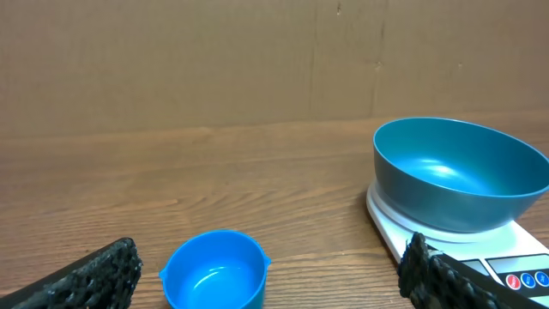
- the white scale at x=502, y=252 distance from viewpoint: 278 millimetres
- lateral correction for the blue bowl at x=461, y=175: right
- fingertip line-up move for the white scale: 229 millimetres right / 139 millimetres down
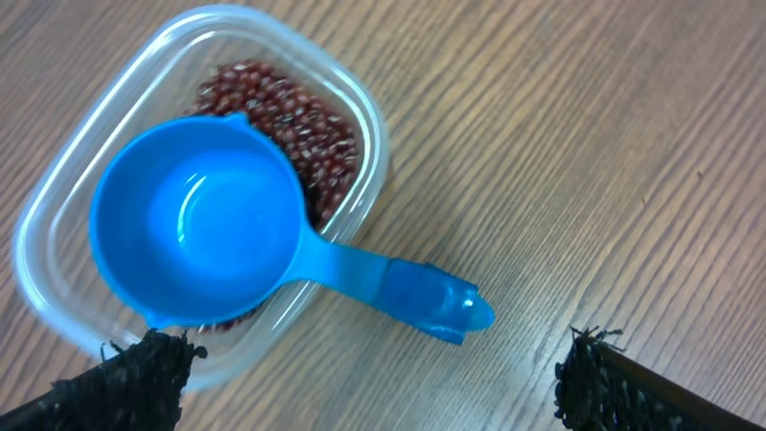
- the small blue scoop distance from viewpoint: 203 millimetres
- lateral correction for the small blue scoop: left
